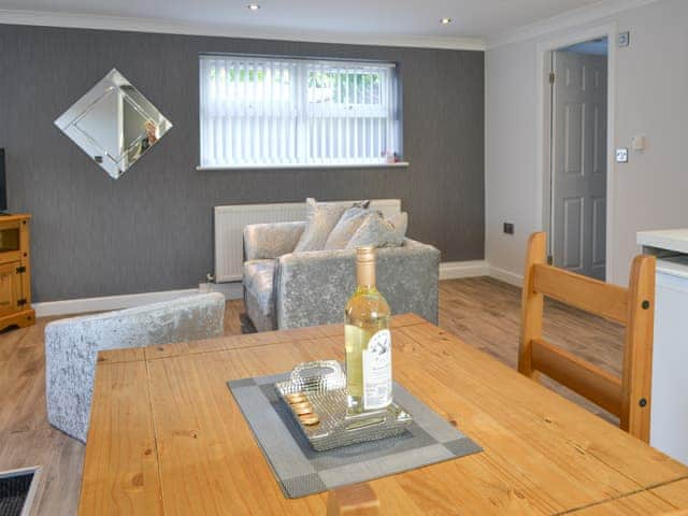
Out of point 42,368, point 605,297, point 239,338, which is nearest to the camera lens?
point 605,297

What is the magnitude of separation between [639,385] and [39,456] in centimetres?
242

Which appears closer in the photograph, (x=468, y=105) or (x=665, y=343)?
(x=665, y=343)

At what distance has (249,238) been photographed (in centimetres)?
480

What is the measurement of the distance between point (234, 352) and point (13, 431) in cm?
198

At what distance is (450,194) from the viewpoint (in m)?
6.41

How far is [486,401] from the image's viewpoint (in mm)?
1159

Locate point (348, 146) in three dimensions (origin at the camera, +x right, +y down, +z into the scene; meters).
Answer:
(0.05, -1.05, 6.07)

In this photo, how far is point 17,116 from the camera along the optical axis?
4.98 meters

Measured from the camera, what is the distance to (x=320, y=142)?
5945 mm

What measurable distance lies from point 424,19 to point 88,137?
290cm

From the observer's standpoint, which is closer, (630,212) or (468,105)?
(630,212)

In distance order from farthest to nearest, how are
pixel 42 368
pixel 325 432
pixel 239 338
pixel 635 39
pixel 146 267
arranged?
pixel 146 267 → pixel 635 39 → pixel 42 368 → pixel 239 338 → pixel 325 432

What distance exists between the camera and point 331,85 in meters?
5.92

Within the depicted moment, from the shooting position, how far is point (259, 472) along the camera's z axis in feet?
3.00

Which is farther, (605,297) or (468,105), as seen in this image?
(468,105)

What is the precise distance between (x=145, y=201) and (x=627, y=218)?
3.83m

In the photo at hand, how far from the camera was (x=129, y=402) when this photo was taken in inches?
46.8

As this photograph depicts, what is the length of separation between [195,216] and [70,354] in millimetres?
3116

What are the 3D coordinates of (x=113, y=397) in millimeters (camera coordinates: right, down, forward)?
(-436, 263, 1213)

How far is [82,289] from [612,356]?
13.4 ft

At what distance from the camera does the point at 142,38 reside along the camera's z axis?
5238 mm

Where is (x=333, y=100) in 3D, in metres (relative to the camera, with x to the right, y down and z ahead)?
(-0.09, -1.46, 5.95)
